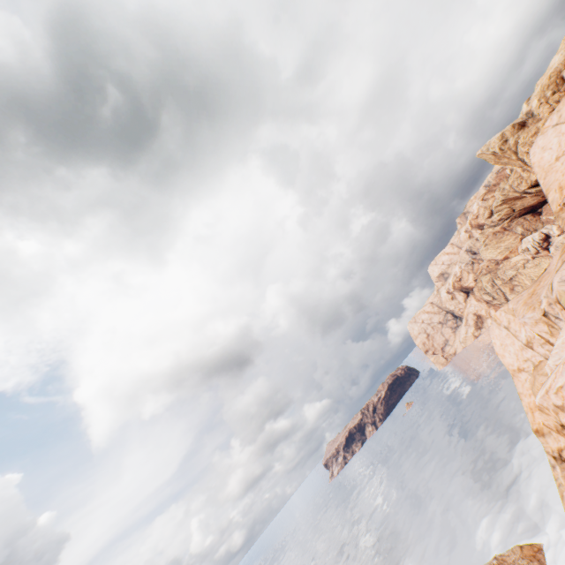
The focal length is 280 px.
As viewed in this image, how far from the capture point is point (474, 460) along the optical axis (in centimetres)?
5903

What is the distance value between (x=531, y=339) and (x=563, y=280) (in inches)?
500

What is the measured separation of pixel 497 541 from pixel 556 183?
47.1 meters

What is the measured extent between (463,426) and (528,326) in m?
63.9

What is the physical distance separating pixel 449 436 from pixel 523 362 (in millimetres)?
60164

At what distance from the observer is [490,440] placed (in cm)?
5944

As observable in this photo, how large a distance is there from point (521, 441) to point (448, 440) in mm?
31570

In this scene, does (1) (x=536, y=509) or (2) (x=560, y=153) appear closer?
(2) (x=560, y=153)

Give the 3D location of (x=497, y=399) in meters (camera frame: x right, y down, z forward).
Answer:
(53.31, 29.01, 70.06)

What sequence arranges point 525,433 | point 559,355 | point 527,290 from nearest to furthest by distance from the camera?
point 559,355 → point 527,290 → point 525,433

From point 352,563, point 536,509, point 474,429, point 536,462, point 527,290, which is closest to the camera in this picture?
point 527,290

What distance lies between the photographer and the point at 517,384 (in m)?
34.7

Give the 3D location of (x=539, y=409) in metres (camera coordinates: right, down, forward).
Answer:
(12.50, 6.15, 13.72)

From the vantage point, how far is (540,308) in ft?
82.5

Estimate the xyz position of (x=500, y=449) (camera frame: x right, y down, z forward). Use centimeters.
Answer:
(4157, 3183, 5375)

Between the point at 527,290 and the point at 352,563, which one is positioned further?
the point at 352,563

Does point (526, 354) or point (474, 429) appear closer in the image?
point (526, 354)

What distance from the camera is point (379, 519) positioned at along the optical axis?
79250mm

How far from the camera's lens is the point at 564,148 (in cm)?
2544

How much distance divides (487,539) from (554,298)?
4138cm

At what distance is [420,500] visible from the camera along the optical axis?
66.6m

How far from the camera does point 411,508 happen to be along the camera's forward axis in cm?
6762

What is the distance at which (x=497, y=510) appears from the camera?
43.2 m
